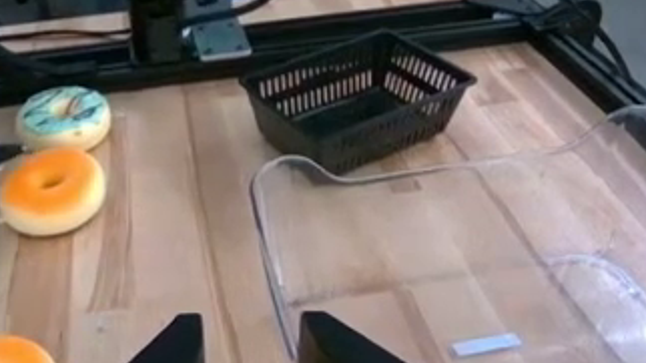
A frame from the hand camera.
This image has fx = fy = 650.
> What's the depth of the spot at (x=600, y=233) in this frame in cm? Return JSON.
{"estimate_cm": 48.3}
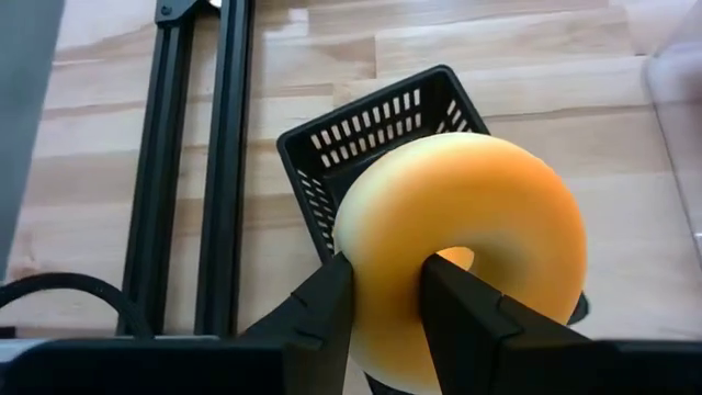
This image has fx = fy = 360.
> What's the depth of the spot at (x=619, y=56) in this frame in cm? Return JSON.
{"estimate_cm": 24.6}
